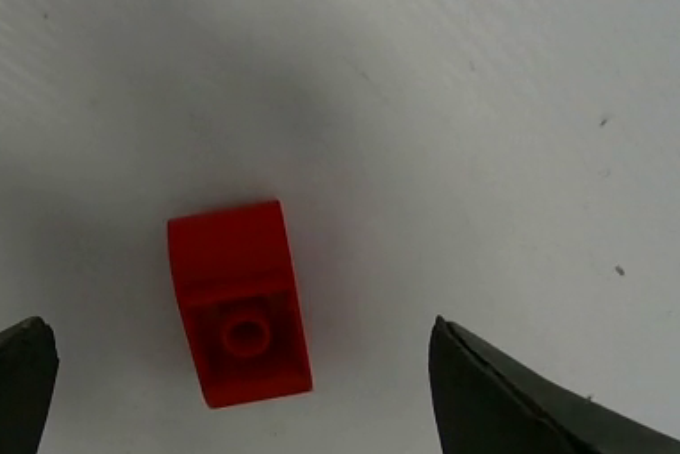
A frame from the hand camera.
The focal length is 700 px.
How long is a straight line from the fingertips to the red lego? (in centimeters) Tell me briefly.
Right now, the red lego is 3.9 cm from the gripper tips.
